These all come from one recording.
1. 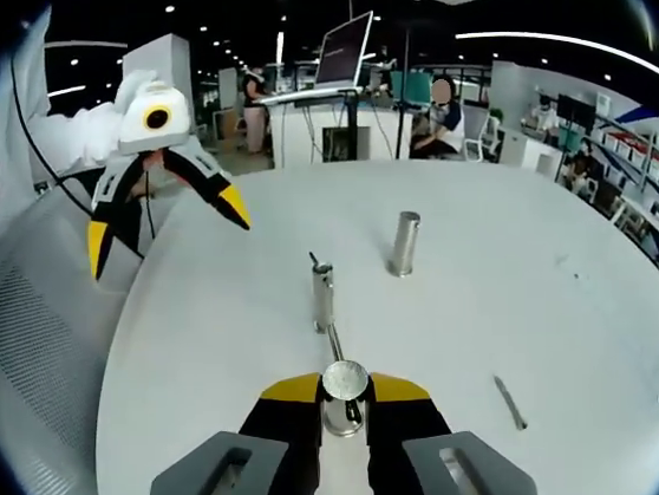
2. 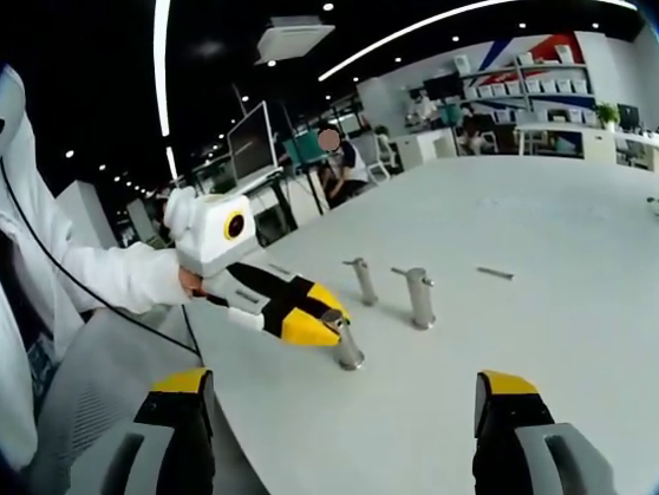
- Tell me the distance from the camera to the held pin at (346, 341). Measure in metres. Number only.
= 0.212
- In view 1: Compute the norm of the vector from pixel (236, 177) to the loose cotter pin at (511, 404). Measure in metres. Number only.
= 0.577
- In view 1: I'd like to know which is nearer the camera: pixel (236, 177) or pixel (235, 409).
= pixel (235, 409)
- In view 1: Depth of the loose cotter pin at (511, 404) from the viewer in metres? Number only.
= 0.123
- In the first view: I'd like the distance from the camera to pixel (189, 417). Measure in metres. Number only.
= 0.127
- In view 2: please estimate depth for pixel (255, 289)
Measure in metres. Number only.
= 0.229
